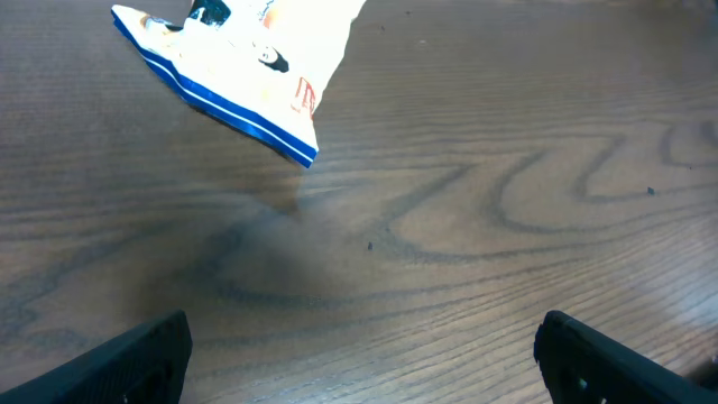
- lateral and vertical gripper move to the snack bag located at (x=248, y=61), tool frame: left: 2.3 in / up: 2.2 in
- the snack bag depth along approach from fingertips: 5.1 in
